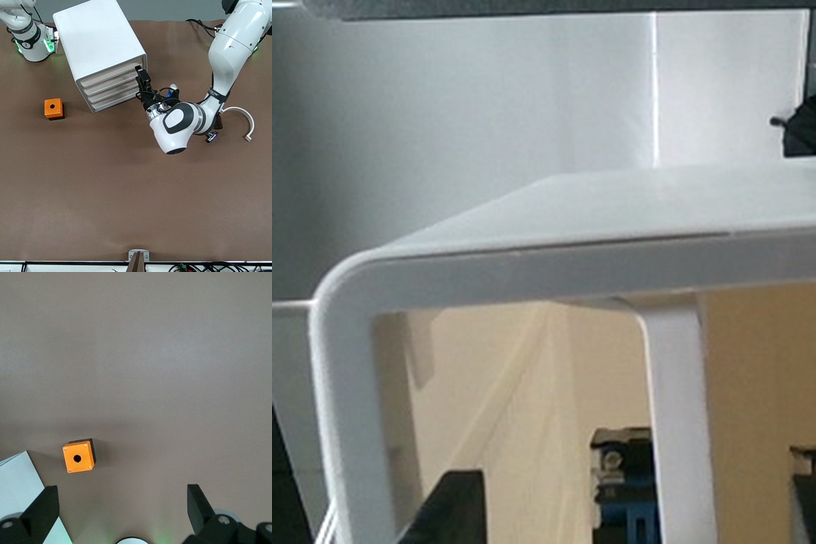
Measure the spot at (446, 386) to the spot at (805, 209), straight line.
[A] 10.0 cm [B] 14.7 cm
[A] 10.0 cm

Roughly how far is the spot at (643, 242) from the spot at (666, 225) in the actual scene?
0.9 cm

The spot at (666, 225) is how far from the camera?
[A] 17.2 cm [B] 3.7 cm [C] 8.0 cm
[A] 17.2 cm

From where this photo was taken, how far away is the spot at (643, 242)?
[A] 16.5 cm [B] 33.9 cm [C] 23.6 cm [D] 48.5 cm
[A] 16.5 cm

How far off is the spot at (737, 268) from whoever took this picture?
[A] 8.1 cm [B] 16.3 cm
[B] 16.3 cm

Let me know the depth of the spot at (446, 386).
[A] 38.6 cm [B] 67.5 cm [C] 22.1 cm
[C] 22.1 cm

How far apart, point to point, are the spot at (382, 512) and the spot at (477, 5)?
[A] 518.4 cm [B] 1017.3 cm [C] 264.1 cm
[C] 264.1 cm

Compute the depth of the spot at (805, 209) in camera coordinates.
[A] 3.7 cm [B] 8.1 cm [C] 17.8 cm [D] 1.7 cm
[C] 17.8 cm

